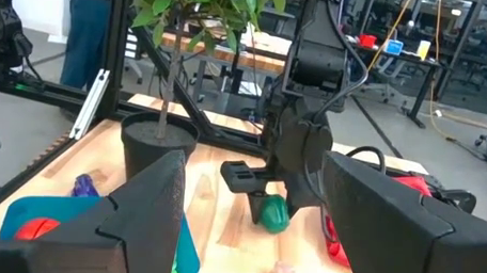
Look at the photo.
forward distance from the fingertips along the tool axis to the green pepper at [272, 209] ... 32 cm
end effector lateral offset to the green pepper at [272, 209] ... right 5 cm
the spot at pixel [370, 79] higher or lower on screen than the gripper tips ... higher
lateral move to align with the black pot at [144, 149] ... left 13 cm
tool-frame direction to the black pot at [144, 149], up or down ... down
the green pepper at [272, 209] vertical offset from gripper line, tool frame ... down 26 cm
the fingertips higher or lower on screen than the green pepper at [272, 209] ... higher
